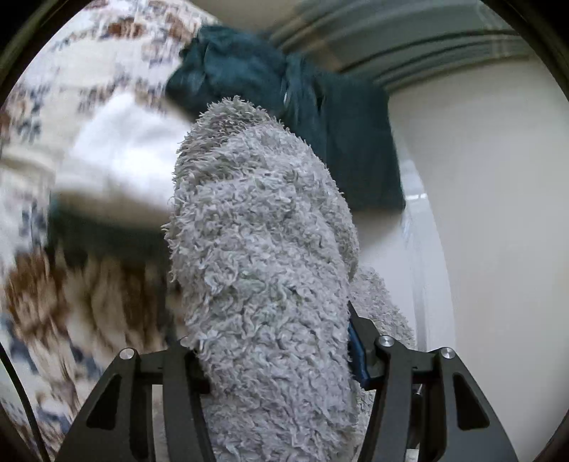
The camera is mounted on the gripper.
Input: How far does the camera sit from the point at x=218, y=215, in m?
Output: It's 0.084 metres away.
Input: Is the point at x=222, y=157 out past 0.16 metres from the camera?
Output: nope
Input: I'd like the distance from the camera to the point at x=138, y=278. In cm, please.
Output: Around 34.4 centimetres.
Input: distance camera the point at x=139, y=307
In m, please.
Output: I'd estimate 0.329 metres.
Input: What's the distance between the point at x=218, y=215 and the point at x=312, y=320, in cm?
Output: About 5.4 centimetres apart.
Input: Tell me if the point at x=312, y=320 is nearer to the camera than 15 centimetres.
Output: yep
